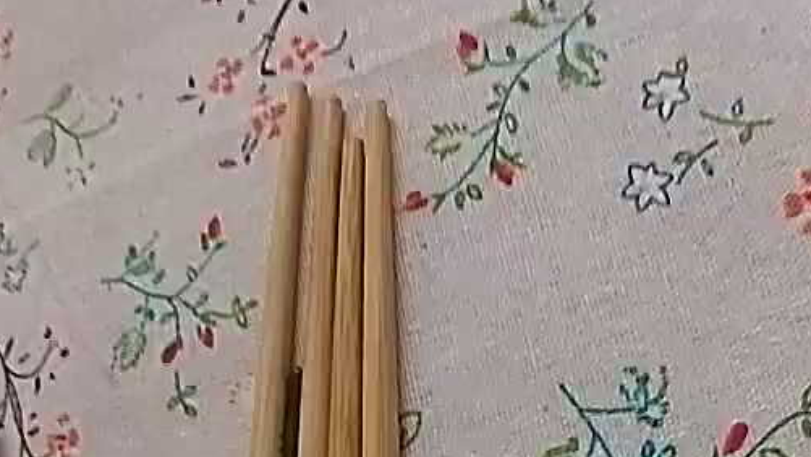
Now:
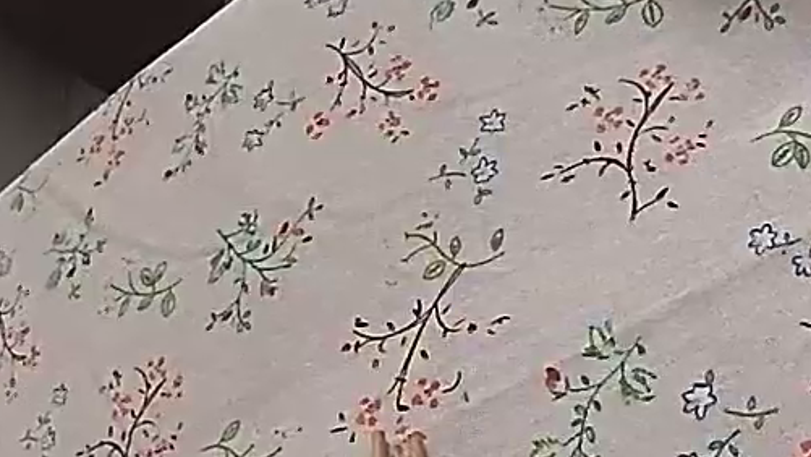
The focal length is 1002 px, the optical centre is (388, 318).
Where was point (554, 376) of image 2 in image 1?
[469, 44]
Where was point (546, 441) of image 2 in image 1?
[451, 127]
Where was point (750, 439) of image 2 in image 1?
[731, 156]
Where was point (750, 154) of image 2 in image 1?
out of view
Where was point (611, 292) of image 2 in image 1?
out of view
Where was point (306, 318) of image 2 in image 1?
out of view
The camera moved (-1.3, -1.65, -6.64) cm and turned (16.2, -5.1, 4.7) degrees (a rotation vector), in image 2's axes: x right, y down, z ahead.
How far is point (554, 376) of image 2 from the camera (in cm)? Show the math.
Match in image 1: (469, 44)
Lens distortion: too large to triangulate
Estimated depth ≈ 26.9 cm
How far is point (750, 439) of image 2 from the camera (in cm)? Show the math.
Match in image 1: (731, 156)
Lens distortion: too large to triangulate
Estimated depth ≈ 22.9 cm
